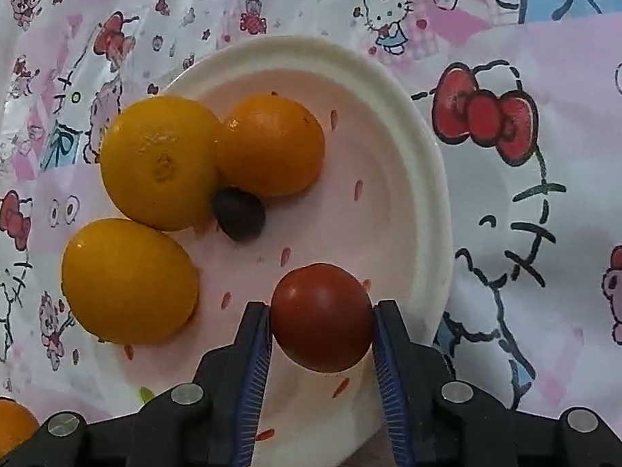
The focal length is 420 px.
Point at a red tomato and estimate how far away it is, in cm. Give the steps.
Pixel: (320, 309)
Endpoints: (321, 263), (321, 372)
Size in the image = 372 - 263 = 109 px
Actual size: about 3.2 cm
Distance = focal length * actual size / size in the image = 420 * 3.2 / 109 = 12.3 cm
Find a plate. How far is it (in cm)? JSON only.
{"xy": [377, 217], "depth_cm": 16.0}
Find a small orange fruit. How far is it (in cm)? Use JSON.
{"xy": [126, 279], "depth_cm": 15.7}
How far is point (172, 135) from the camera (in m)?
0.17
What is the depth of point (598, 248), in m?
0.11
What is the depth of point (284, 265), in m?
0.18
